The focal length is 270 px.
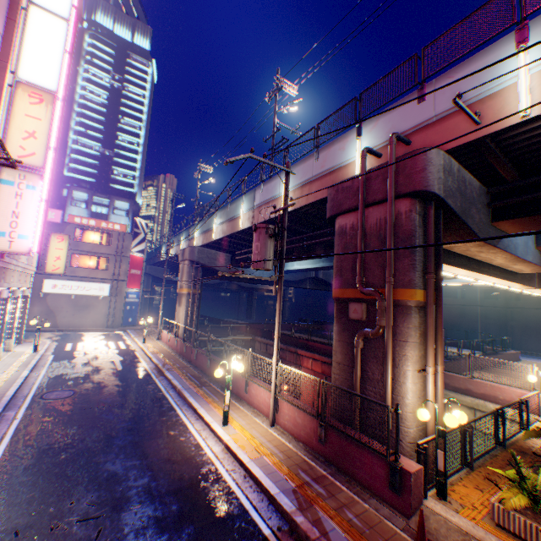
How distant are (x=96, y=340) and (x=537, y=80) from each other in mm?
31135

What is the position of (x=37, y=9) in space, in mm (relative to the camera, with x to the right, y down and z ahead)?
(-9746, -10913, 11320)

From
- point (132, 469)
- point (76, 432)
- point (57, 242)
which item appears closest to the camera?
point (132, 469)

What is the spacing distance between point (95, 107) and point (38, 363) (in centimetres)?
6138

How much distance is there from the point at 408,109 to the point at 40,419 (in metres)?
16.8

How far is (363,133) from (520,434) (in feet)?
42.9

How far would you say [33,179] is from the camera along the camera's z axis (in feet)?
35.9

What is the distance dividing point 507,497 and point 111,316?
36.0 meters

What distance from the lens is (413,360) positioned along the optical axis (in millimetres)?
7773

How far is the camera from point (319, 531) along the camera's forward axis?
5391mm

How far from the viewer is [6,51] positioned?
10.1 m

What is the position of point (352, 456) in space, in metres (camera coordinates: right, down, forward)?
(2.16, 4.87, 7.09)

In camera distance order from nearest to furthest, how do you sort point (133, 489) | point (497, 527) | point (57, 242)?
point (497, 527) < point (133, 489) < point (57, 242)

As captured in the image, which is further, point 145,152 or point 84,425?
point 145,152

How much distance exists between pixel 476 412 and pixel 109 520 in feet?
52.2

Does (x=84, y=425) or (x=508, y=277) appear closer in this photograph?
(x=84, y=425)

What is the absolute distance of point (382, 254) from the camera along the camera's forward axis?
868 cm

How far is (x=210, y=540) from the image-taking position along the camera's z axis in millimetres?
5262

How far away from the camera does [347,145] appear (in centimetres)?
1152

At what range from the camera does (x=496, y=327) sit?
134ft

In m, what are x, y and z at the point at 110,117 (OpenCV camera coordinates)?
(-34.53, -33.07, 58.31)

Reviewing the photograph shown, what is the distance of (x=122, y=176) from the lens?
59062 mm

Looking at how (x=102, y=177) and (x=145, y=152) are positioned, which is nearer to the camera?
(x=102, y=177)
